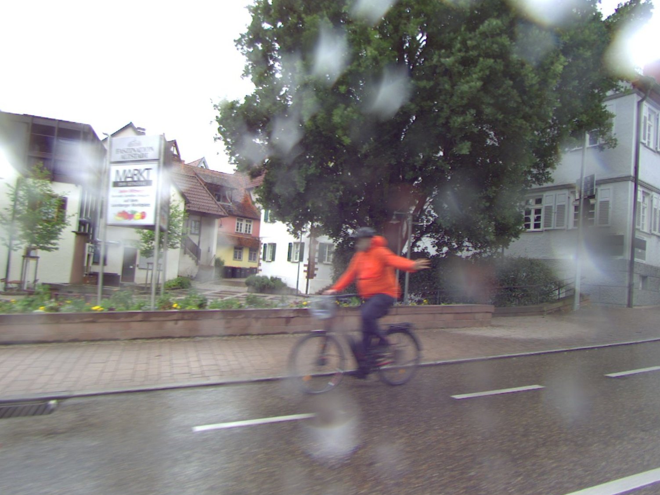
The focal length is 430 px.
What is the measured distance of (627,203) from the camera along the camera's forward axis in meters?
15.7

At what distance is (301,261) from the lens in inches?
1163

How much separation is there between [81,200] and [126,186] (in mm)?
16371

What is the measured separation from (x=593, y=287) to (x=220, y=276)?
27.0m

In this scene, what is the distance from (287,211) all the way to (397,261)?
10690 millimetres

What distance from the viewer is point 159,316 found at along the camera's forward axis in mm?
7491

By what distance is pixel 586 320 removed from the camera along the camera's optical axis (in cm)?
1153

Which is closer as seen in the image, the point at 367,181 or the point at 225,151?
the point at 225,151

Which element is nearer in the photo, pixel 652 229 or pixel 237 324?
pixel 237 324

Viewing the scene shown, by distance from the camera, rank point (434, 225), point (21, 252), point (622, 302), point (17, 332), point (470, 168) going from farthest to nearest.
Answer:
point (21, 252), point (622, 302), point (434, 225), point (470, 168), point (17, 332)

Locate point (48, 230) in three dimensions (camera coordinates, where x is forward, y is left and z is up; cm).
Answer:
(1847, 1261, 73)

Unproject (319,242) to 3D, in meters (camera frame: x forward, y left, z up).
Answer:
(29.23, 0.80, 0.32)

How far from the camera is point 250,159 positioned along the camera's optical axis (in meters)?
14.4

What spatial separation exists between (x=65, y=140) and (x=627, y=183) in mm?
28126

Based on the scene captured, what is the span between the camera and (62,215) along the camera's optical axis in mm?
19528

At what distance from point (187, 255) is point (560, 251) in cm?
2622

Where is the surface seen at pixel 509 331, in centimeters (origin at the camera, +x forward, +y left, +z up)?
(927, -369, -167)

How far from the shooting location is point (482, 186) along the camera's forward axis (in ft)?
41.3

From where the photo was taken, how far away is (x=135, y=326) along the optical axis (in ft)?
24.0

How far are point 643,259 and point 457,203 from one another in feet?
32.1

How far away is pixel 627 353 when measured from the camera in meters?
15.4

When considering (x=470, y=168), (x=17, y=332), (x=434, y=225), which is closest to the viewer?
(x=17, y=332)
